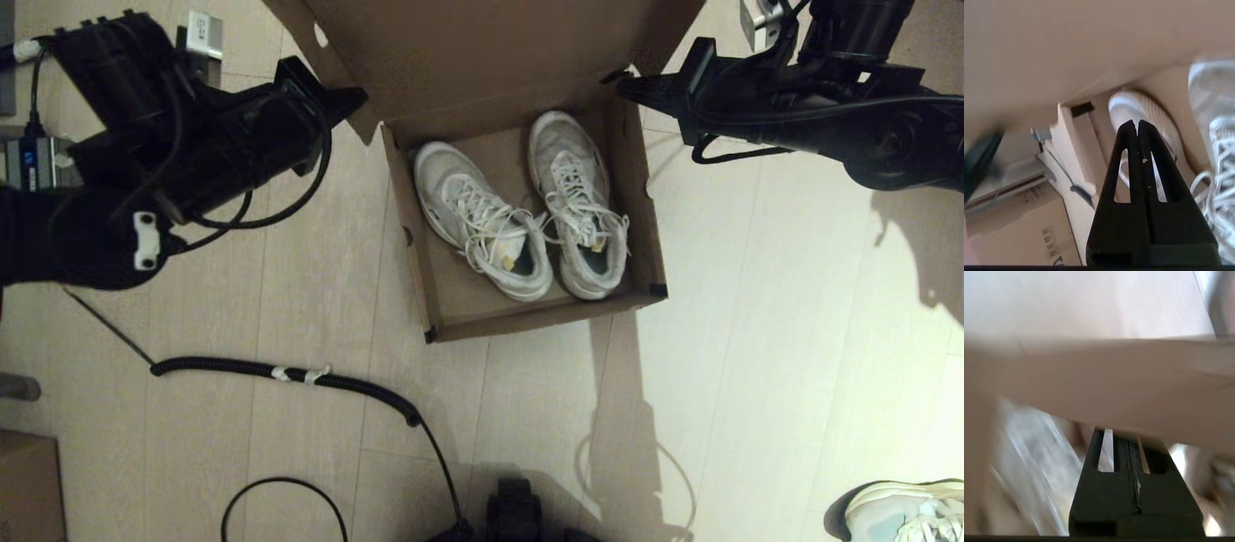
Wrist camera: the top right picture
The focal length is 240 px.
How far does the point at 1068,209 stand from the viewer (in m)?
1.164

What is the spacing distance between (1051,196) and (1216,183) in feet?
3.349

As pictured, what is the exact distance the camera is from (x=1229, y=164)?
22.3 centimetres

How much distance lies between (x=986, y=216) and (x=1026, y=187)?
21.2 cm

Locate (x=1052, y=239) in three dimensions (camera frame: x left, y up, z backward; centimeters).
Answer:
(21.6, -48.8, -114.7)

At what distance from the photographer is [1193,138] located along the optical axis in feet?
1.018

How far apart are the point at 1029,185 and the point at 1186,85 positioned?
109.8 cm

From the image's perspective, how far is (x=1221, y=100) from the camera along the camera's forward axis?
22.9cm

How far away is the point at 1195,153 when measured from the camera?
1.049ft

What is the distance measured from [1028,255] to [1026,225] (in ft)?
0.464

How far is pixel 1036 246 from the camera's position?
1116 millimetres

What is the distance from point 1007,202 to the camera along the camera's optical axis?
3.901ft

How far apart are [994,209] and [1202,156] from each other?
1.100 m

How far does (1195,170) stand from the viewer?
13.07 inches

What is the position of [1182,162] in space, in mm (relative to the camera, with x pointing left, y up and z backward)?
(-120, -39, -340)

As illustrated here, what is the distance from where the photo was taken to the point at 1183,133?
325 mm

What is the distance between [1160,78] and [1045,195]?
99.2 cm

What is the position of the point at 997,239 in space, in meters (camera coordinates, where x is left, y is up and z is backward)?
(0.425, -0.438, -1.046)
